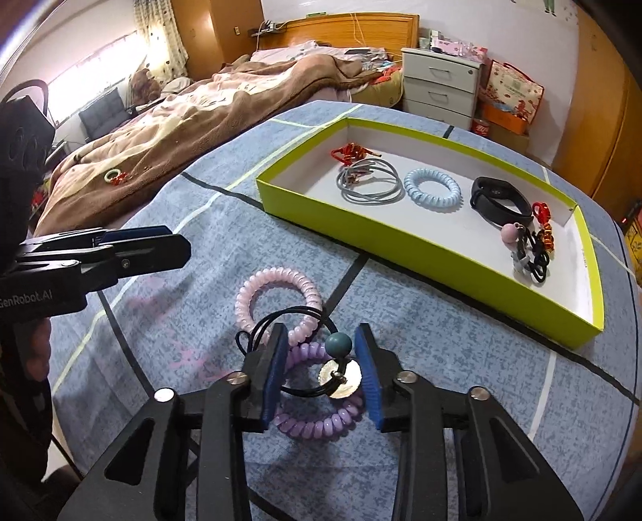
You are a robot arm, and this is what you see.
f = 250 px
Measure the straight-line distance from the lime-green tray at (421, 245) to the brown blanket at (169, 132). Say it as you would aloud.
twenty-nine inches
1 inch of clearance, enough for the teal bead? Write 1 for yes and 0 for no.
1
